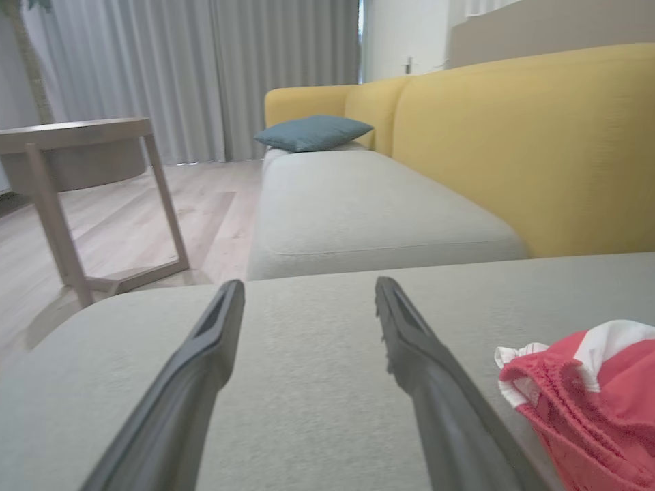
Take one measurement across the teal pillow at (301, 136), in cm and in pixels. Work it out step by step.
Real size ~ 53.2 cm
Edges: (265, 144), (363, 123)
Size in the image = sqrt((363 - 265)**2 + (144 - 123)**2) = 100 px
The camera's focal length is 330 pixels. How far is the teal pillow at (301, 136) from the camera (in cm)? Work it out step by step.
Distance = focal length * real size / size in the image = 330 * 53.2 / 100 = 175.6 cm
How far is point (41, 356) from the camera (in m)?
0.35
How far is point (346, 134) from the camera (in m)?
1.71
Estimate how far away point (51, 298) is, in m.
1.17
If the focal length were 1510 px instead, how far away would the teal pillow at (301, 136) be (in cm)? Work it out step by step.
Distance = focal length * real size / size in the image = 1510 * 53.2 / 100 = 803.3 cm
